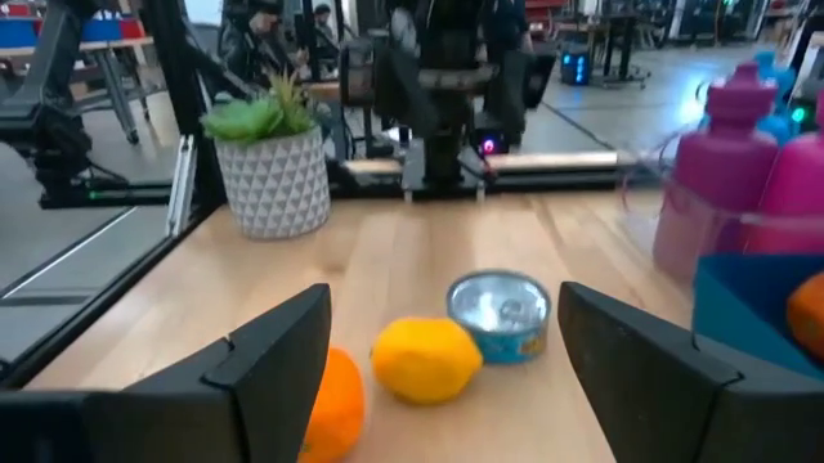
The tin can is roughly 76 mm across.
From the image, the width of the fruit @ [428, 360] is estimated at 67 mm.
Measured from the camera, the farther of the tin can and the fruit @ [428, 360] is the tin can.
The blue bin @ [744, 284] lies at roughly 333 mm from the camera.
